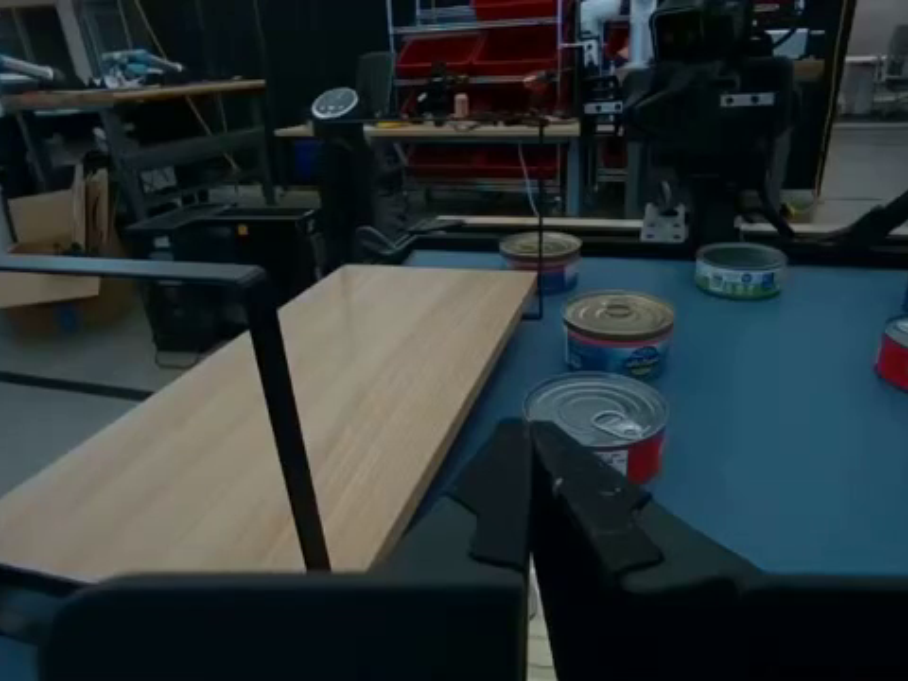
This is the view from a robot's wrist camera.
[request] How far is the tin seen at x=604, y=407 from where the fingertips are? Reply in plain English.
[reply] My estimate: 26.3 cm.
